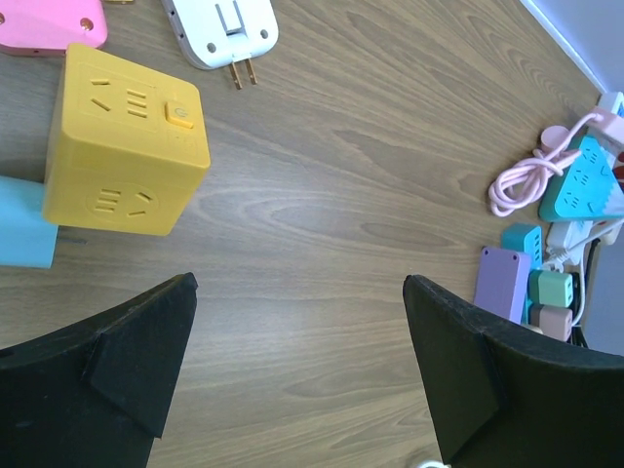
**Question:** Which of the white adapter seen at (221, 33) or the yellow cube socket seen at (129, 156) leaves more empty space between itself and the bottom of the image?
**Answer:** the white adapter

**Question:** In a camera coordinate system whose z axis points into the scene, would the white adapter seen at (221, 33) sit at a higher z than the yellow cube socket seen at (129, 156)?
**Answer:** yes

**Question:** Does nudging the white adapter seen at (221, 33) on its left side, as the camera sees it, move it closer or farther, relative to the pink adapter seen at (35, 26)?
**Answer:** farther

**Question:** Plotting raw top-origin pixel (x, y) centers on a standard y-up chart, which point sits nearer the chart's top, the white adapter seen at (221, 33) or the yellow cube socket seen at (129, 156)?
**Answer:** the yellow cube socket

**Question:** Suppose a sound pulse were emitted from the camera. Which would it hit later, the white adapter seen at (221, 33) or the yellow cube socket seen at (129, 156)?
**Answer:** the white adapter

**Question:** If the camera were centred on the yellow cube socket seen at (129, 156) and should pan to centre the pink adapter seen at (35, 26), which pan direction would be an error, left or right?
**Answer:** right

